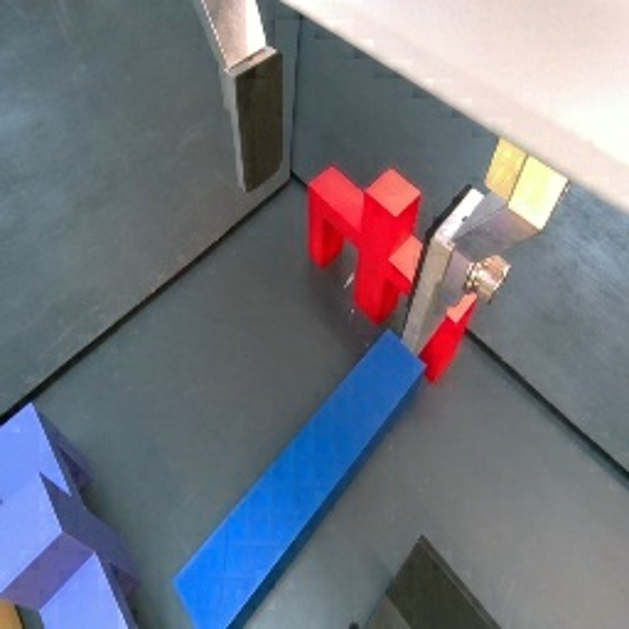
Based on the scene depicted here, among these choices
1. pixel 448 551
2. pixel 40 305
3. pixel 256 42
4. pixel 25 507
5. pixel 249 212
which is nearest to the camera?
pixel 256 42

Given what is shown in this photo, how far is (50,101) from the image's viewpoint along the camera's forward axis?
31.0 centimetres

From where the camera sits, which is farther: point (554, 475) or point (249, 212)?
point (249, 212)

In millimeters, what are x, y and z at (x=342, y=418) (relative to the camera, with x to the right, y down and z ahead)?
(25, 54, 272)

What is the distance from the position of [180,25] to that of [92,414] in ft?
0.90

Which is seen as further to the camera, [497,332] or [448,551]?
[497,332]

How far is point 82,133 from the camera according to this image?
12.71 inches

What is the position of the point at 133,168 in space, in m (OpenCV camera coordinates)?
(-0.157, -0.101, 0.346)

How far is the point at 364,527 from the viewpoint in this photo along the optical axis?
27.3 cm

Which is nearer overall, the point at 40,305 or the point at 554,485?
the point at 554,485

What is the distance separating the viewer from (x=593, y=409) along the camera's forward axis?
0.29 metres

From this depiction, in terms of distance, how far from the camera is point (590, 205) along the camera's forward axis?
288mm

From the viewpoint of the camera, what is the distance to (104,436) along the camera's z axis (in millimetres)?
305

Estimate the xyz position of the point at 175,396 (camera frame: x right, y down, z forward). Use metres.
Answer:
(-0.110, 0.050, 0.321)

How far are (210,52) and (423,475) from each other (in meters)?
0.35

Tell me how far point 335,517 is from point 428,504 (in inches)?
2.71

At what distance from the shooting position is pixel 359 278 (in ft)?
1.12

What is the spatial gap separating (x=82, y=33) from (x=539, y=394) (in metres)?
0.44

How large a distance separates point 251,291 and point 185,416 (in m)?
0.11

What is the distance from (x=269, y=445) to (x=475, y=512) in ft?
0.51

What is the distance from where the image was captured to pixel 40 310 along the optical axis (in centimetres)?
31.5

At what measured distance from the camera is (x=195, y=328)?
352 millimetres

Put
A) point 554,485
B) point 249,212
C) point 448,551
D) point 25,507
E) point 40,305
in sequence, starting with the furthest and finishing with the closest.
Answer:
1. point 249,212
2. point 40,305
3. point 554,485
4. point 448,551
5. point 25,507
